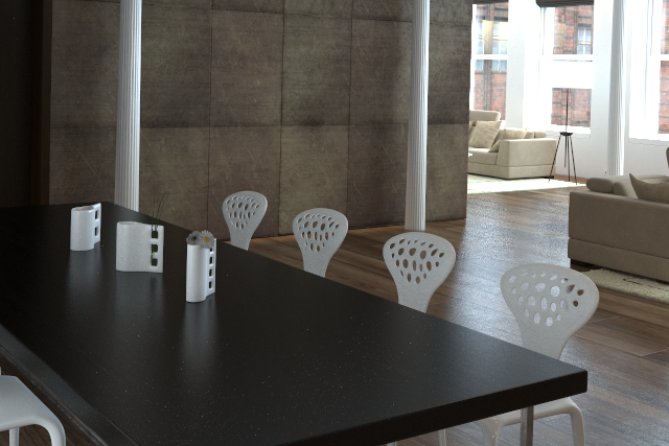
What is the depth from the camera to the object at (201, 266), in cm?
307.6
